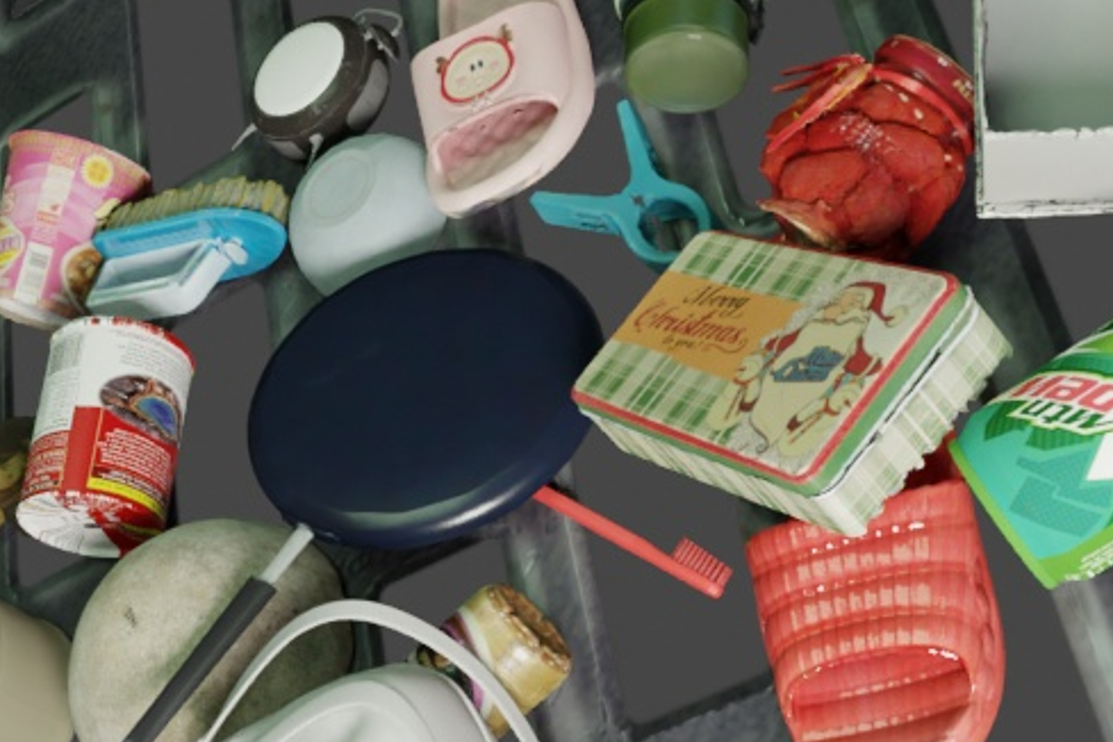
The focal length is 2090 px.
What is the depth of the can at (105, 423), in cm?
122.3
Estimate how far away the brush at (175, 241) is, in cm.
127.2
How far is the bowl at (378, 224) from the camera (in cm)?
122.1
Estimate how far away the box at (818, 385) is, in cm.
94.7
